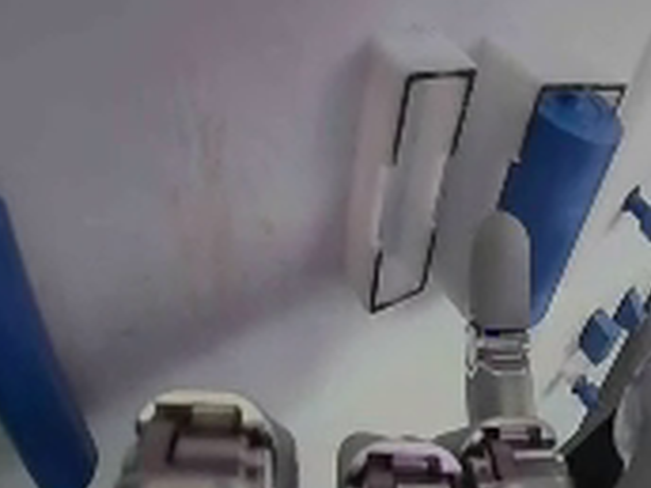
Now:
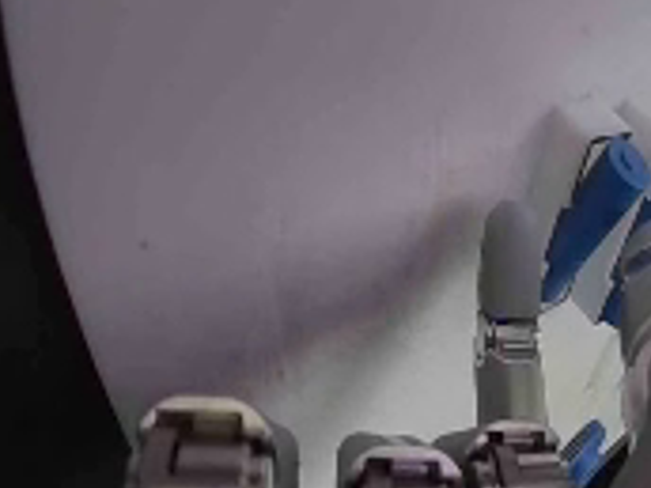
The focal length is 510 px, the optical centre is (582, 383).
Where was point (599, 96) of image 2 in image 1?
[442, 29]
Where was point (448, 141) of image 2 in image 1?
[212, 85]
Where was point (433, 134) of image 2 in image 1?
[187, 75]
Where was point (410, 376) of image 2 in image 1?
[230, 381]
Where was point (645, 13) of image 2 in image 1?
out of view
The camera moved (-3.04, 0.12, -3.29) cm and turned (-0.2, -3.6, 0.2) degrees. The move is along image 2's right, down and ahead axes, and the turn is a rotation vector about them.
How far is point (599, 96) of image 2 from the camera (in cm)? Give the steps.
Match in image 1: (442, 29)
Lens distortion: too large to triangulate
Depth by eye ≈ 13.7 cm
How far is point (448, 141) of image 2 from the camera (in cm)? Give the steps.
Match in image 1: (212, 85)
Lens distortion: too large to triangulate
Depth by eye ≈ 10.6 cm
